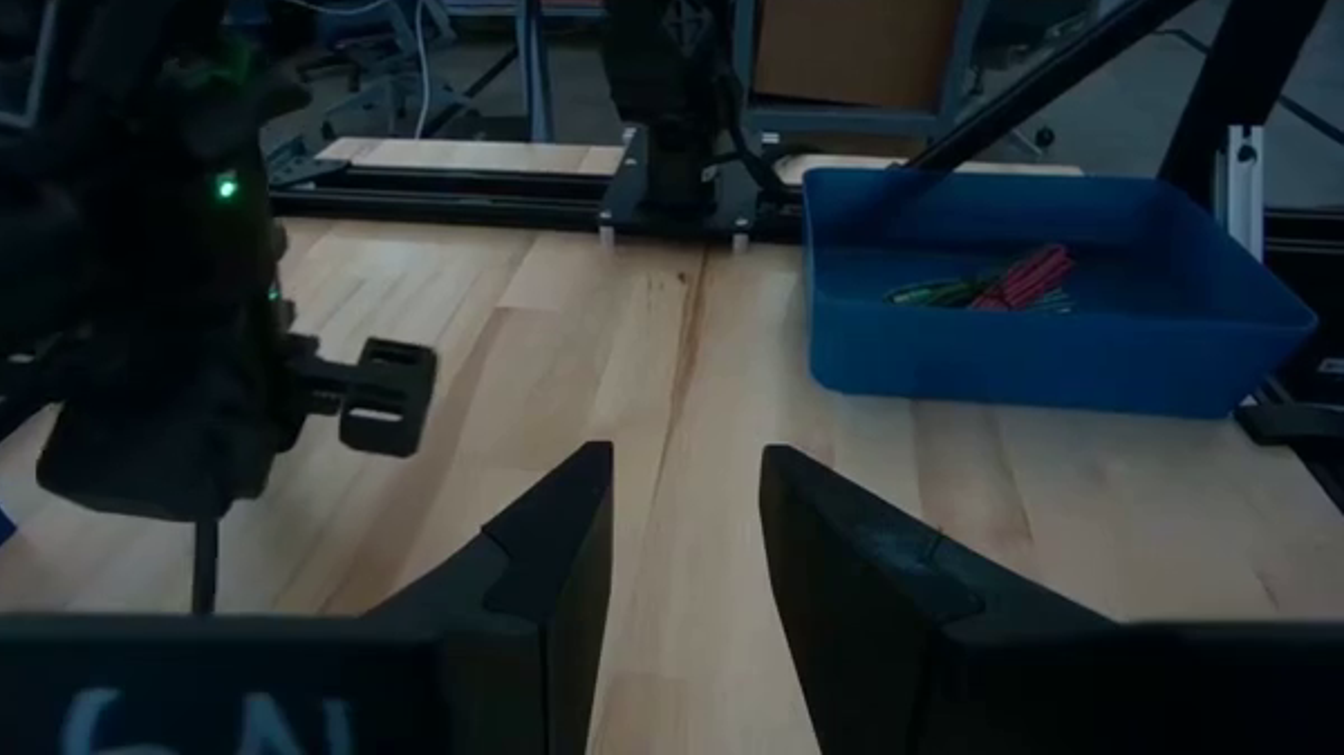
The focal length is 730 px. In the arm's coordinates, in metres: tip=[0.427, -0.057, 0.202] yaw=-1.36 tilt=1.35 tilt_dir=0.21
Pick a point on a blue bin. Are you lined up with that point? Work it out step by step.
Blue bin: pixel (1165, 332)
Spot straight below the gripper: below the image
Gap right in the image ≈ 0.265 m
Gap up in the image ≈ 0.240 m
Image right, in the arm's axes = (cos(yaw), sin(yaw)) = (cos(-1.36), sin(-1.36)) = (0.209, -0.978)
Image up, in the arm's axes = (-sin(yaw), cos(yaw)) = (0.978, 0.209)
Move = gap right × image right + gap up × image up = 0.265 × (0.209, -0.978) + 0.240 × (0.978, 0.209) = (0.290, -0.209) m
Goal = tip + move = (0.427, -0.057) + (0.290, -0.209) = (0.717, -0.266) m
Distance to move = √(0.290² + (-0.209)²) = 0.357 m
Lined up (within 0.02 m)? 0.357 ≥ 0.02, so no
